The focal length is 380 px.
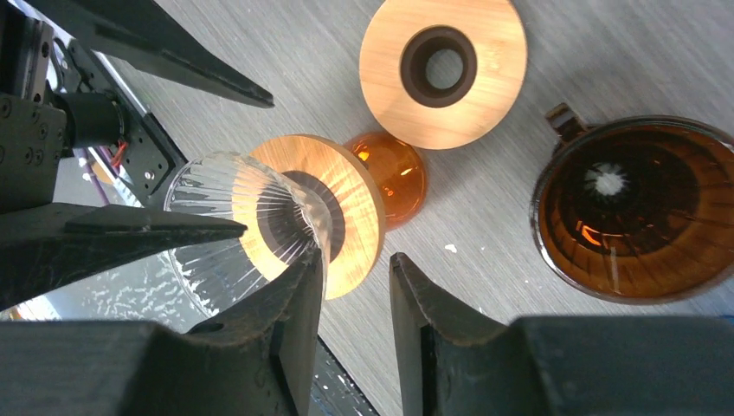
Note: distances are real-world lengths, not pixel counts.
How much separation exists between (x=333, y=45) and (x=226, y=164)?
197mm

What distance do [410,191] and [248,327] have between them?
9.63 inches

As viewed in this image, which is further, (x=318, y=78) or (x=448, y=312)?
(x=318, y=78)

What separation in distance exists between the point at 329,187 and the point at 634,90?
0.220 m

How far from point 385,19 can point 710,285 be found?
10.08 inches

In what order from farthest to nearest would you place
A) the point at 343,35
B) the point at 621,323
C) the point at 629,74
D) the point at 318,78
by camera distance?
the point at 318,78 > the point at 343,35 > the point at 629,74 > the point at 621,323

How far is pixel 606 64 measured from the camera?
0.834ft

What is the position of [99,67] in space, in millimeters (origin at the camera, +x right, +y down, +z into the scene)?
(-316, -175, 445)

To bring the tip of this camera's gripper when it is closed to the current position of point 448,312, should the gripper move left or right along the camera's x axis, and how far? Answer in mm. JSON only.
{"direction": "right", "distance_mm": 22}

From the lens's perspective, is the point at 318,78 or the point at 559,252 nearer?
the point at 559,252

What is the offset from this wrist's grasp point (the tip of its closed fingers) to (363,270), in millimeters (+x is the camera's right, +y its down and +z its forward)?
(4, 14, 61)

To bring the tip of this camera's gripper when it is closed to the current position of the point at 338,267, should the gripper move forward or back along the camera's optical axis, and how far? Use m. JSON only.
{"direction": "forward", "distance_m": 0.067}

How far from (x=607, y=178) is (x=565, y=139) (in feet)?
0.295

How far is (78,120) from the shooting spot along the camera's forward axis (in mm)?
397

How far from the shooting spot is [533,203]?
219 millimetres

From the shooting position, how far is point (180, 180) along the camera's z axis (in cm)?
18.2

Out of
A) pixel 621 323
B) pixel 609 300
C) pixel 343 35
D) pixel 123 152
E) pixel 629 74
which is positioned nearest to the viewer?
pixel 621 323

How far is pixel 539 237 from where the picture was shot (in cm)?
22.3

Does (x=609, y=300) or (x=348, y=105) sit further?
(x=348, y=105)

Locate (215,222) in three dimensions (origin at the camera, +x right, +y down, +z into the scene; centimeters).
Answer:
(-6.5, 0.4, 16.6)

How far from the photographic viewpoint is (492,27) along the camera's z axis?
0.820ft

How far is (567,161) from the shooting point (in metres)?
0.214

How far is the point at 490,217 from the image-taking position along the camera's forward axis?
31.4 cm

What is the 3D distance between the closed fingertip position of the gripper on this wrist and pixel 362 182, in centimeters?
5.8

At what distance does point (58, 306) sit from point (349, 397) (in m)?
0.564

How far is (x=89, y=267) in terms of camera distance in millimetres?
121

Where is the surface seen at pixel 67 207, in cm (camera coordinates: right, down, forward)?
(-11.5, -0.2, 14.4)
